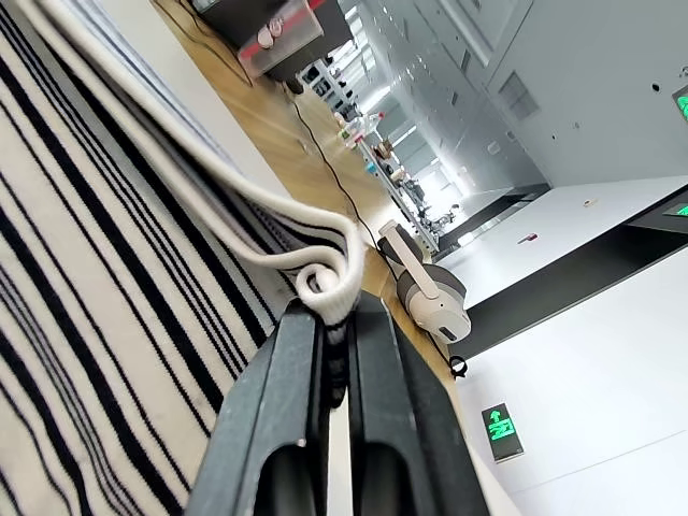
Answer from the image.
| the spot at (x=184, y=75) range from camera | 38.2 cm |
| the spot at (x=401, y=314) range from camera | 57.1 cm |
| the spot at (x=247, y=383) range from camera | 6.3 cm |
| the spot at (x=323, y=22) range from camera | 68.7 cm |
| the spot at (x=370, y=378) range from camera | 6.3 cm |
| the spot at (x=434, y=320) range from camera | 56.3 cm |
